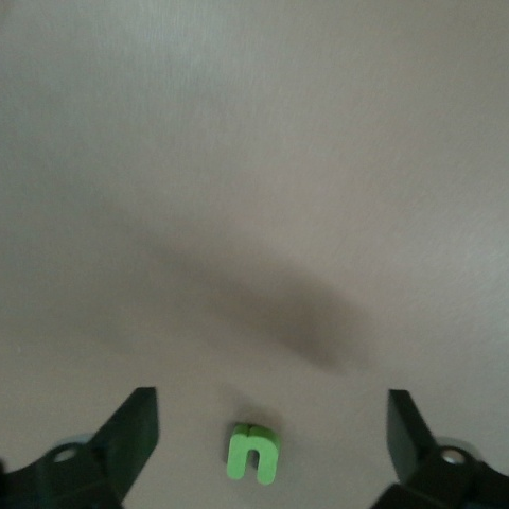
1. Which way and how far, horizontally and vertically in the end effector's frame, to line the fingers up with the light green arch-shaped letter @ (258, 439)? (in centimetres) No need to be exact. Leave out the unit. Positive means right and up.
[-1, -2]
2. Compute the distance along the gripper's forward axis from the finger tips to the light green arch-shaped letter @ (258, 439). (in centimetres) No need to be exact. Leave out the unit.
2
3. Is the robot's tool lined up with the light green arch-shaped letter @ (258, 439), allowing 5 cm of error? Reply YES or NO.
YES
